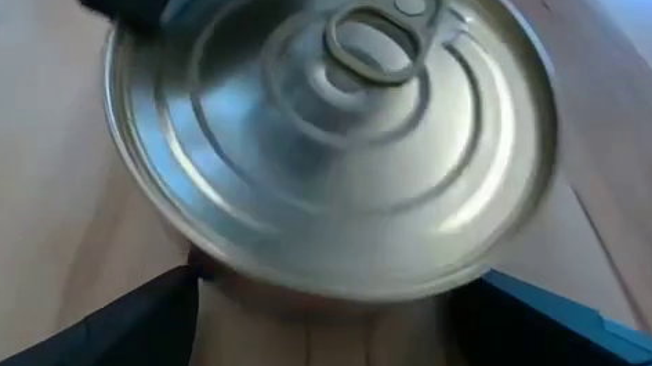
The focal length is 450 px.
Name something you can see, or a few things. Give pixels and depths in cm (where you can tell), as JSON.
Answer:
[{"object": "tin", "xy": [337, 119], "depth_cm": 8.3}, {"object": "pull-ring", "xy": [370, 39]}]

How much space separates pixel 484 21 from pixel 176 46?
0.06 meters

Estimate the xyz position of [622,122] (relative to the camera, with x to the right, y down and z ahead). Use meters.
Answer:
(0.089, -0.018, 0.143)

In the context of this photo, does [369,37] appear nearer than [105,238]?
Yes

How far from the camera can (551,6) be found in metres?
0.19

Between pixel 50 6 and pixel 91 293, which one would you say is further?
pixel 50 6

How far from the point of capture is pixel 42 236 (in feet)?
0.41

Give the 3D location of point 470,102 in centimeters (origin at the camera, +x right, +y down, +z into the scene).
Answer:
(2.8, -1.5, 9.0)

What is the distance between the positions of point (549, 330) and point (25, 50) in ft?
0.73

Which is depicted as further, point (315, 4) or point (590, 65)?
point (590, 65)

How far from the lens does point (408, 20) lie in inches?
3.64

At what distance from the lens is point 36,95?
169mm

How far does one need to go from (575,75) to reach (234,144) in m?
0.13

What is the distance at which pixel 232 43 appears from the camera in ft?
0.28

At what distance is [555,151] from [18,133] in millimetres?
170

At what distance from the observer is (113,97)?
78mm

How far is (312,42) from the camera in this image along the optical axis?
0.09 m

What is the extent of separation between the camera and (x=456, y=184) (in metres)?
0.08
